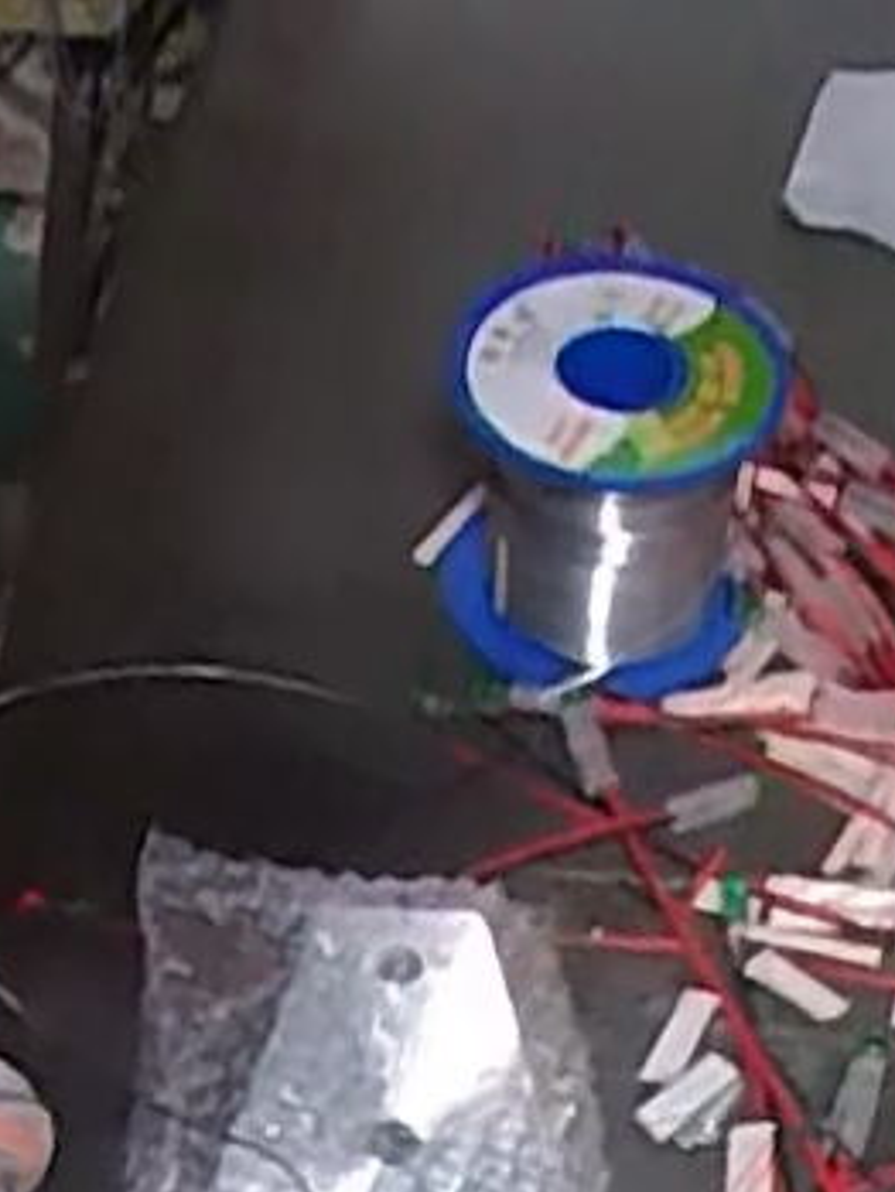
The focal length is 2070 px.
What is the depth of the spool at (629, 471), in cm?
43.1
